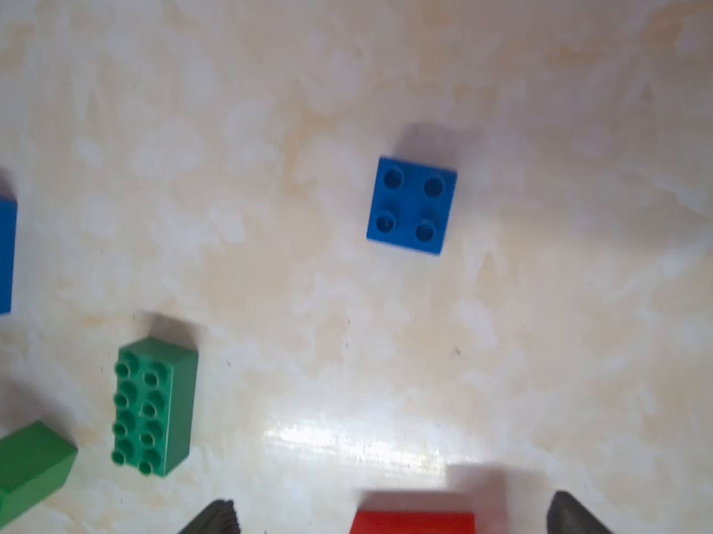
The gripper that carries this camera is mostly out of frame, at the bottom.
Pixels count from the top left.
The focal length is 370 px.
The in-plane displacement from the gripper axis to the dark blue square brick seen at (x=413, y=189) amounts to 0.7 cm right and 6.3 cm up.
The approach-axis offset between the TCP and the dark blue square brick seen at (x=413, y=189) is 8.9 cm.
